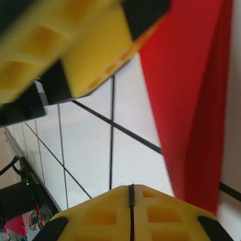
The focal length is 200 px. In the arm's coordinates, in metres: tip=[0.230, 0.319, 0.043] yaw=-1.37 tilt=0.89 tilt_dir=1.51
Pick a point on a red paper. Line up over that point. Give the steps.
Red paper: at (193, 100)
Where the gripper would land: (172, 174)
Gap right in the image ~ 0.011 m
Gap up in the image ~ 0.043 m
Image right, in the arm's axes = (cos(yaw), sin(yaw)) = (cos(-1.37), sin(-1.37)) = (0.199, -0.980)
Image up, in the arm's axes = (-sin(yaw), cos(yaw)) = (0.980, 0.199)
Move = gap right * image right + gap up * image up = 0.011 * (0.199, -0.980) + 0.043 * (0.980, 0.199) = (0.044, -0.002) m
Goal = tip + move = (0.230, 0.319) + (0.044, -0.002) = (0.274, 0.317) m
Length of the move = sqrt(0.044**2 + (-0.002)**2) = 0.044 m
Lined up before moving (within 0.02 m)? 0.044 >= 0.02, so no
